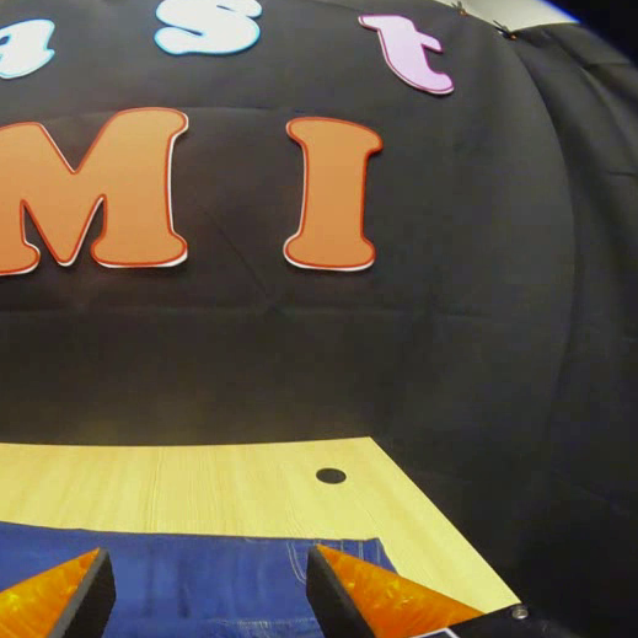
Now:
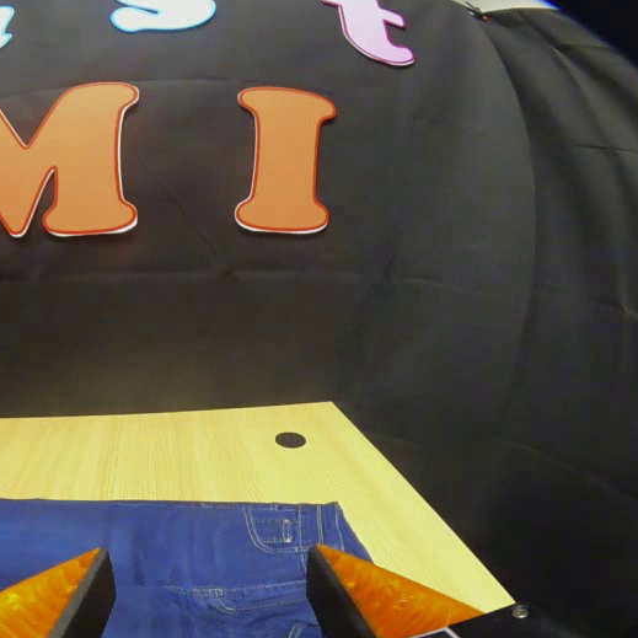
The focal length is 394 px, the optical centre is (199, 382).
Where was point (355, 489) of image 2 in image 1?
[396, 526]
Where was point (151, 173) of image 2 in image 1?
[200, 205]
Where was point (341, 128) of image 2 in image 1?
[387, 161]
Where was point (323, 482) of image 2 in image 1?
[364, 518]
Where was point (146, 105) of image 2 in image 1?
[196, 133]
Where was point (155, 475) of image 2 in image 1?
[199, 508]
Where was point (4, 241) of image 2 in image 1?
[51, 269]
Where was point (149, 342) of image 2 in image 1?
[195, 375]
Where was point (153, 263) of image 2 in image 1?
[201, 297]
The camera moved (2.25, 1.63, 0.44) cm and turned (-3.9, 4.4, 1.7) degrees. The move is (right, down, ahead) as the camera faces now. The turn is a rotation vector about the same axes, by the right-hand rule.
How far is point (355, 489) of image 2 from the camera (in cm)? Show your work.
Same point in image 1: (396, 526)
Lens distortion: too large to triangulate
Depth by eye ≈ 42.5 cm
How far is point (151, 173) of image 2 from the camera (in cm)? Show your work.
Same point in image 1: (200, 205)
Lens distortion: too large to triangulate
Depth by eye ≈ 48.0 cm
